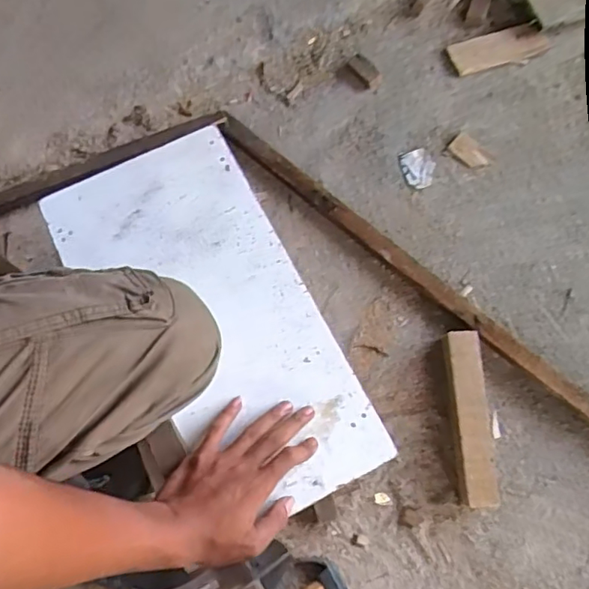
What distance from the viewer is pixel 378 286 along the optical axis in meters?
0.872

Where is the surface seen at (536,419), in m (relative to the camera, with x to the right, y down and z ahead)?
(0.349, 0.180, 0.818)

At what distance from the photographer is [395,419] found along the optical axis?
0.824 m

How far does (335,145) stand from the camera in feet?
3.125

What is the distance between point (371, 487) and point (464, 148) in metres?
0.558

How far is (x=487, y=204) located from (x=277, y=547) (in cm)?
60.8

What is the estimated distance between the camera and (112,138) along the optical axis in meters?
0.952

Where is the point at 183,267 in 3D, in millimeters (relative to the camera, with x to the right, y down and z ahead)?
(-119, -29, 610)

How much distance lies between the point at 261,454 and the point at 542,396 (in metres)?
0.510

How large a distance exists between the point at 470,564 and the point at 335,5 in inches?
36.31

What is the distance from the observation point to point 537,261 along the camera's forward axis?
889 mm

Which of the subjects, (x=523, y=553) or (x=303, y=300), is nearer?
(x=303, y=300)

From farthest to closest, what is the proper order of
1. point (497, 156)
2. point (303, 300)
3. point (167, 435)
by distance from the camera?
point (497, 156)
point (303, 300)
point (167, 435)

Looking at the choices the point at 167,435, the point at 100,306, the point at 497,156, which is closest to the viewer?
the point at 100,306

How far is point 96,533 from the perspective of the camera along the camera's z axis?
0.352 metres

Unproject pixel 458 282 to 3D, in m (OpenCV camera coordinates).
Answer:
(0.254, -0.019, 0.877)

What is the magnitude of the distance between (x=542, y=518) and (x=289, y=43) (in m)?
0.856

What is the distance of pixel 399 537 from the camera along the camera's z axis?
77.3 cm

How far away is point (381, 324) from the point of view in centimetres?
85.7

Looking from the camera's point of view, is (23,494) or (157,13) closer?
(23,494)

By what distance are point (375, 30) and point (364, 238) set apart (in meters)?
0.417

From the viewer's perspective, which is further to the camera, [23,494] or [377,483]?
[377,483]

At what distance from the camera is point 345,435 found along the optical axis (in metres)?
0.551
